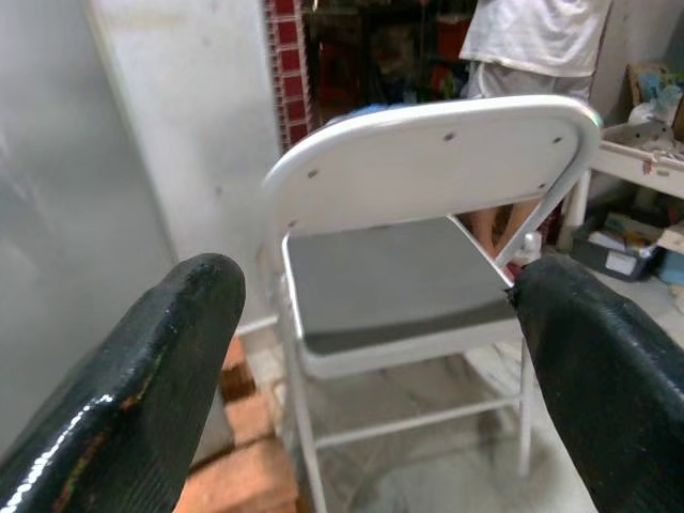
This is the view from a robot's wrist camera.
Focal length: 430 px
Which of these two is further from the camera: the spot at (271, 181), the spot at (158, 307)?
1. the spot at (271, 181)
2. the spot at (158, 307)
1. the spot at (271, 181)

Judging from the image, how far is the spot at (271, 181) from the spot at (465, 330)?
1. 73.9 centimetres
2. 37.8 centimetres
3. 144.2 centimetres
2. 37.8 centimetres

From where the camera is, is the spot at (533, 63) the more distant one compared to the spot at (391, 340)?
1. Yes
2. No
1. Yes

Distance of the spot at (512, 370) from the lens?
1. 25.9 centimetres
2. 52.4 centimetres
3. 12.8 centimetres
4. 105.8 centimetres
4. 105.8 centimetres

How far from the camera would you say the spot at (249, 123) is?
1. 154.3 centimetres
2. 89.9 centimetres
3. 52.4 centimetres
2. 89.9 centimetres

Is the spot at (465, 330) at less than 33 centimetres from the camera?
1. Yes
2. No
2. No

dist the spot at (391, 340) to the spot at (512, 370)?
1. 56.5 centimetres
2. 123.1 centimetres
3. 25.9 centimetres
1. 56.5 centimetres

